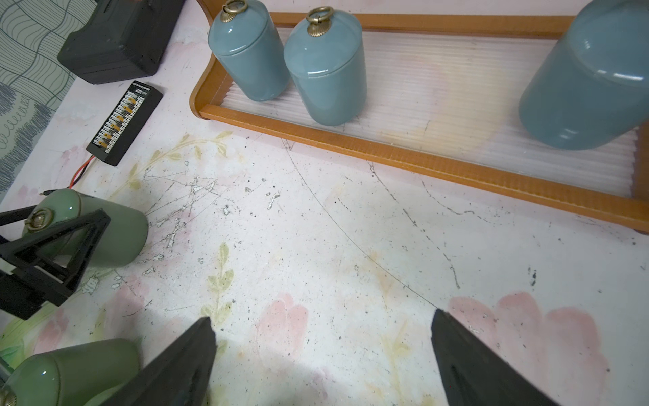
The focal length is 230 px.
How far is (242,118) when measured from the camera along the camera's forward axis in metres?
0.304

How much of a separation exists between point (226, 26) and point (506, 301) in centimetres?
35.9

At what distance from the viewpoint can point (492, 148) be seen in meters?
0.226

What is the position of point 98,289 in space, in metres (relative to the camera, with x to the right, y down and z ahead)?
(-0.309, 0.117, 0.314)

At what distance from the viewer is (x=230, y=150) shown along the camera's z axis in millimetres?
325

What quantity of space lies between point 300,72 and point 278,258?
17.9cm

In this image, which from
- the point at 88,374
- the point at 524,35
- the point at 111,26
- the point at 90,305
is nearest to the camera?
the point at 88,374

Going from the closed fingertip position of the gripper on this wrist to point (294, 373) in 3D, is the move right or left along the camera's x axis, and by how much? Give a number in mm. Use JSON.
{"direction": "left", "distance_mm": 26}

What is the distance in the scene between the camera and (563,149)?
19.4 cm

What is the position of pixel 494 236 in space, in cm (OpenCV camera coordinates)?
(15.7, 3.2, 20.6)

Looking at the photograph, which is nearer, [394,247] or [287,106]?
[394,247]

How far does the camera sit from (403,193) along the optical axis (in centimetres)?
24.0

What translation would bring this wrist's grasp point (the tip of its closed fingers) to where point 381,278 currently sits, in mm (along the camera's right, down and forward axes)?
(58, 22, 126)

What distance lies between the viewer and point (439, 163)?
0.715 feet

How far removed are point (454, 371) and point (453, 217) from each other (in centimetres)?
16.5

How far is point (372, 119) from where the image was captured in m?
0.271

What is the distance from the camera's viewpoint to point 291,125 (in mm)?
281

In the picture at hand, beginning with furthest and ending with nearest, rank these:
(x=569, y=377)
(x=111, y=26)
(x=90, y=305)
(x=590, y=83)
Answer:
1. (x=111, y=26)
2. (x=90, y=305)
3. (x=569, y=377)
4. (x=590, y=83)

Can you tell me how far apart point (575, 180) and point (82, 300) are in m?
0.584

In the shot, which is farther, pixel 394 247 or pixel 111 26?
pixel 111 26

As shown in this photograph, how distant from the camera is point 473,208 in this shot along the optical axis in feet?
0.713

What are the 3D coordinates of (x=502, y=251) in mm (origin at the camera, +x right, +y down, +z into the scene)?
(160, 44, 201)

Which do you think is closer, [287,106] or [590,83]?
[590,83]

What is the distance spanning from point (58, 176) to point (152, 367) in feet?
1.867

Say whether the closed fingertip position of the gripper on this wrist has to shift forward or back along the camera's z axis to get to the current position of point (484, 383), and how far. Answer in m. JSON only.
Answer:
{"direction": "back", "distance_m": 0.030}

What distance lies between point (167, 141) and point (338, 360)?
38.0 cm

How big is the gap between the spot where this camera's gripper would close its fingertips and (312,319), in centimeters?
14.6
